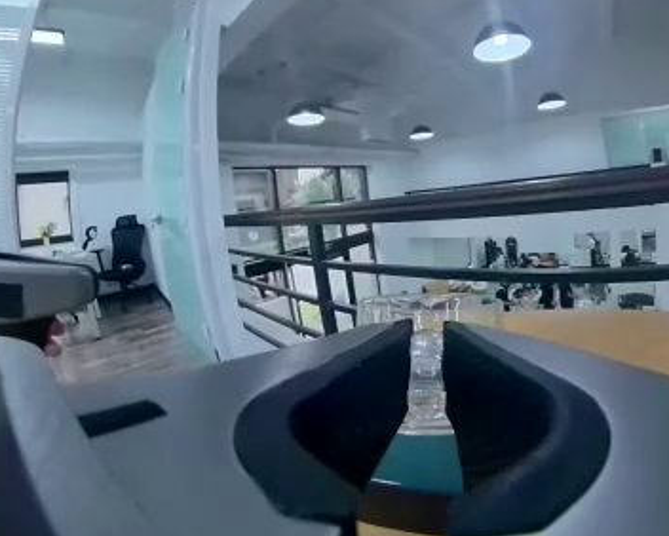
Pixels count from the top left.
Question: Identify whichever of point (477, 2) and point (367, 21) lies farther from the camera.
Answer: point (367, 21)

Question: What's the camera's distance to point (430, 38)?
Answer: Its depth is about 3.17 metres.

Question: Camera distance of point (592, 139)?
Answer: Its depth is about 3.50 metres.

Question: Compute the depth of point (173, 139) in camera coordinates.
Answer: Around 1.57 metres.

Question: How far is point (196, 63) from where the picture was taken?
Answer: The depth is 1.38 metres.

